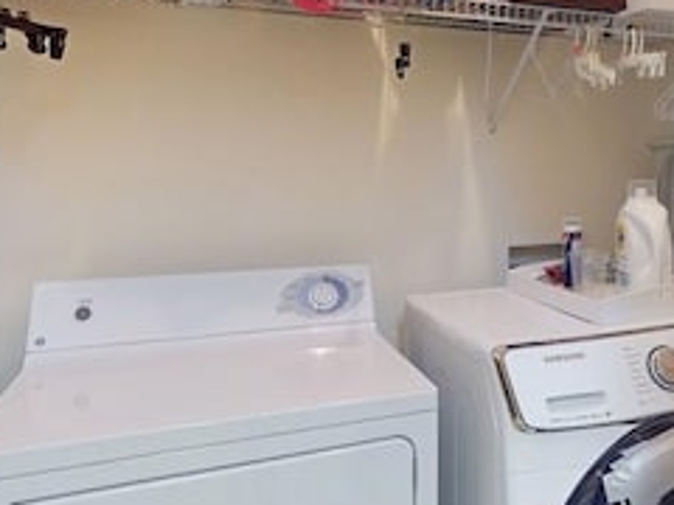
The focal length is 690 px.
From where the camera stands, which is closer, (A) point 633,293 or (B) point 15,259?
(A) point 633,293

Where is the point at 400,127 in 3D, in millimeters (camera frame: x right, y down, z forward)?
(192, -356, 1928)

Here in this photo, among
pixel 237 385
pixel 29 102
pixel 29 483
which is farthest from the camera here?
pixel 29 102

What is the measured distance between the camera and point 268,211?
1902 mm

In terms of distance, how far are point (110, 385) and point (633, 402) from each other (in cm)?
98

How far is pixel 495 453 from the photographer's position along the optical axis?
4.22ft

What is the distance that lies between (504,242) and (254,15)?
0.94m

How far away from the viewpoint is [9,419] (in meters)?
1.32

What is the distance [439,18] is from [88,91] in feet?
2.84

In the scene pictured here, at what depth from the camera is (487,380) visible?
132 cm

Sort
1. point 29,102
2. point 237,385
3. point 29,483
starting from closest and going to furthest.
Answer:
point 29,483
point 237,385
point 29,102

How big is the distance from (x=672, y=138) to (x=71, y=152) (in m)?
1.65

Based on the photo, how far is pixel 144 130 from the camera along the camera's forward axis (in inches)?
72.0

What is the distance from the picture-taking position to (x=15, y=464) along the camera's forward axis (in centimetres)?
118

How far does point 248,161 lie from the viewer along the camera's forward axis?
1880mm

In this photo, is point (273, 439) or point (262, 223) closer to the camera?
point (273, 439)

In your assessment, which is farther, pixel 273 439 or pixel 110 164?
pixel 110 164

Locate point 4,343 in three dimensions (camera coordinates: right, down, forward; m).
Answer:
(-0.72, 0.19, 1.85)

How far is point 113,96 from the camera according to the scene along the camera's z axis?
1.81 meters

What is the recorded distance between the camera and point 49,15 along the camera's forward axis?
1.76 metres

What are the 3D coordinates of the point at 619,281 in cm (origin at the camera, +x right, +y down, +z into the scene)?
(70, 7, 162)

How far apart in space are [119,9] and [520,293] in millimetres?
1219

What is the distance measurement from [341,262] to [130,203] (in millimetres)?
537
